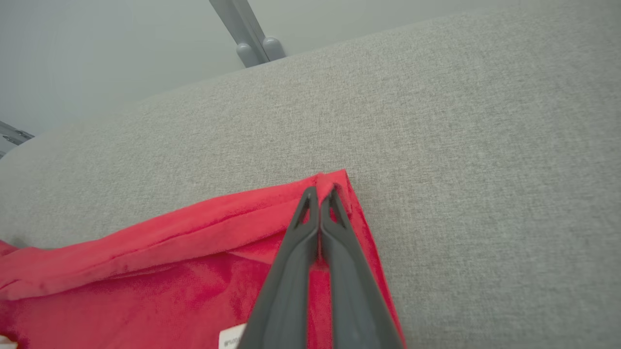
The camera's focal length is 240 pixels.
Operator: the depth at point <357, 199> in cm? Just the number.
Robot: 15.6
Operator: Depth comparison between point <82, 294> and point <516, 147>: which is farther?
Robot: point <82, 294>
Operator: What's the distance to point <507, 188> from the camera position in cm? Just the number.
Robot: 13.9
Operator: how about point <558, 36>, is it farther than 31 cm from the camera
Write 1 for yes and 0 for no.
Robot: 0
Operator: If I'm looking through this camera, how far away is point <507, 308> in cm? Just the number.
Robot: 11.4
